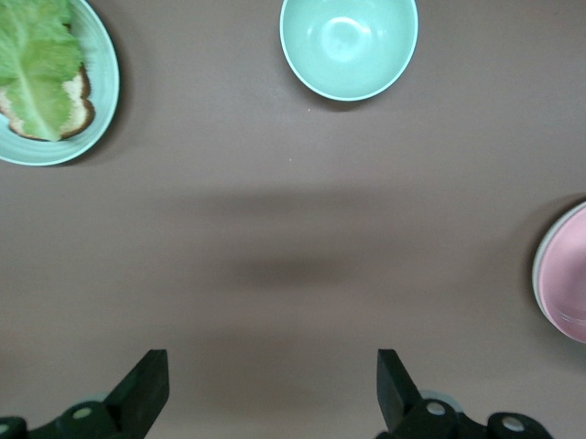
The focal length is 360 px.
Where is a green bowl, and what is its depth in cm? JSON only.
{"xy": [348, 47], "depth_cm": 38.5}
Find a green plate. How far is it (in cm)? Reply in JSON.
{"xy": [105, 78], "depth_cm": 39.1}
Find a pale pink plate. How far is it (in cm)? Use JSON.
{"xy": [569, 274], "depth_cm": 45.2}
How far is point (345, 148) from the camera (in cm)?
41.6
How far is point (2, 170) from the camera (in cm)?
41.3
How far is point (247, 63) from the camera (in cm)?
39.3
